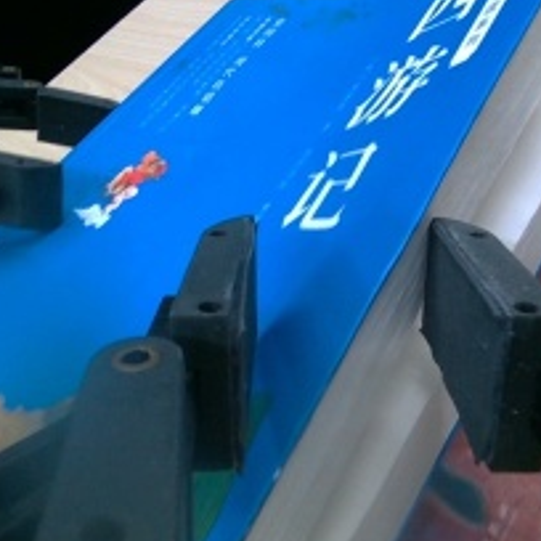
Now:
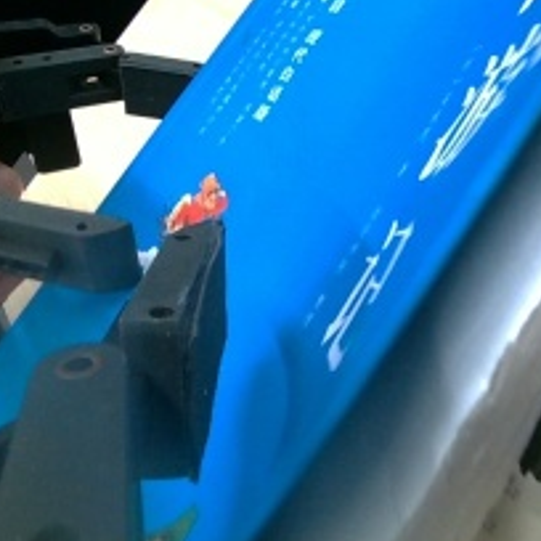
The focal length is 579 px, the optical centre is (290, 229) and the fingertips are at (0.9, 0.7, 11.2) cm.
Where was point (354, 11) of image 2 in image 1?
[273, 46]
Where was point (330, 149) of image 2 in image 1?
[261, 114]
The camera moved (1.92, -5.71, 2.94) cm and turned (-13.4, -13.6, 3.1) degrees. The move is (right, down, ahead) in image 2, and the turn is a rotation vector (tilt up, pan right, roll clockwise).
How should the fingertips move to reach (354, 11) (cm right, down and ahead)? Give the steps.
In image 1: (273, 46)
Lens distortion: small
Without the rotation = (273, 46) rotated by (13.4, 13.6, -3.1) degrees = (403, -127)
Shift in y = -127 - 11 = -138 px
Pixels from centre = -127 - 229 = -356 px
Depth = (focal length * move down - pixels from centre * move ahead) / shift = (579 * (-5.71) - (-356) * 2.94) / (-138) = (-3306.09 - (-1046.64)) / (-138) = -2259.45 / (-138) = 16.4 cm
Right of the camera = (x - centre x) * depth / focal length = (354 - 290) * 16.4 / 579 = 1.8 cm
Down from the camera = (y - centre y) * depth / focal length = (11 - 229) * 16.4 / 579 = -6.2 cm
From the fingertips = (right, down, depth) - fingertips = (1.8, -6.2, 16.4) - (0.9, 0.7, 11.2) = (0.9, -6.9, 5.2) cm
Would closing now pinch that exact spot? no
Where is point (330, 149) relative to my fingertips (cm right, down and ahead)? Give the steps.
In image 1: (261, 114)
Lens distortion: small
Without the rotation = (261, 114) rotated by (13.4, 13.6, -3.1) degrees = (393, -42)
Shift in y = -42 - 149 = -191 px
Pixels from centre = -42 - 229 = -271 px
Depth = (focal length * move down - pixels from centre * move ahead) / shift = (579 * (-5.71) - (-271) * 2.94) / (-191) = (-3306.09 - (-796.74)) / (-191) = -2509.35 / (-191) = 13.1 cm
Right of the camera = (x - centre x) * depth / focal length = (330 - 290) * 13.1 / 579 = 0.9 cm
Down from the camera = (y - centre y) * depth / focal length = (149 - 229) * 13.1 / 579 = -1.8 cm
From the fingertips = (right, down, depth) - fingertips = (0.9, -1.8, 13.1) - (0.9, 0.7, 11.2) = (0.0, -2.5, 1.9) cm
Would closing now pinch that exact spot? no
